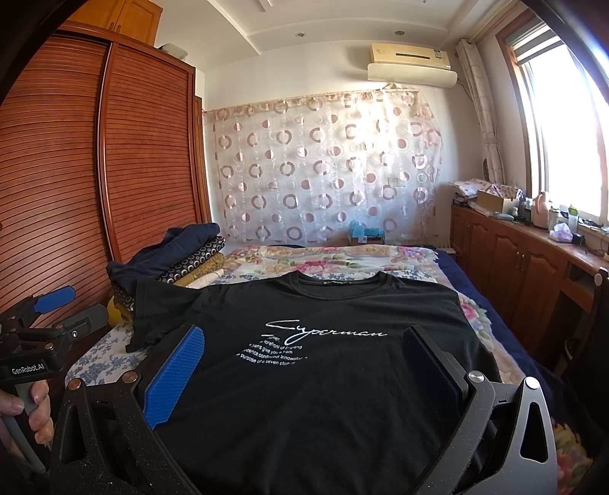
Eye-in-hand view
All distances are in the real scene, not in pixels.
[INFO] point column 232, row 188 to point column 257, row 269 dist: 47 inches.
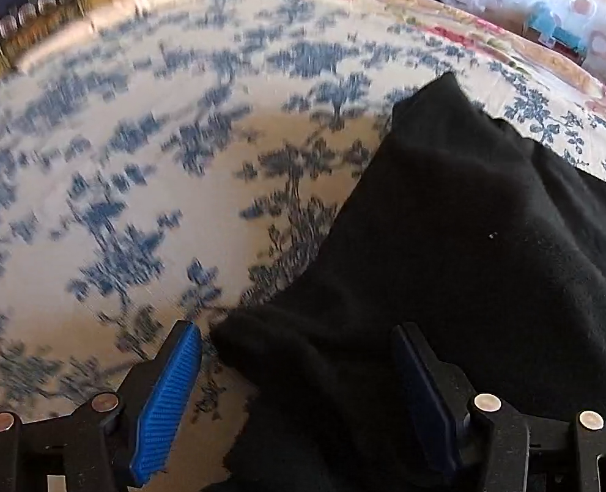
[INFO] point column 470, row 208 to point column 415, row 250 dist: 1 inch.
